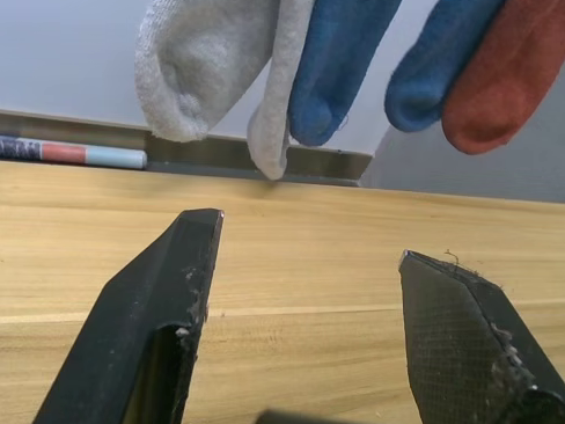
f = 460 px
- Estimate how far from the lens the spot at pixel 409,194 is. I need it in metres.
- 0.365m
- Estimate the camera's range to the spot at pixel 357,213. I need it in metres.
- 0.344m
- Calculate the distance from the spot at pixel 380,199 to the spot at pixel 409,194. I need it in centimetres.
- 2.6cm
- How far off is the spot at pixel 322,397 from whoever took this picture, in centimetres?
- 22.6cm
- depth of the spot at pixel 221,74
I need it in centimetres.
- 26.3cm
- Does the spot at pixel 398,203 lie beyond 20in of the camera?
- nope
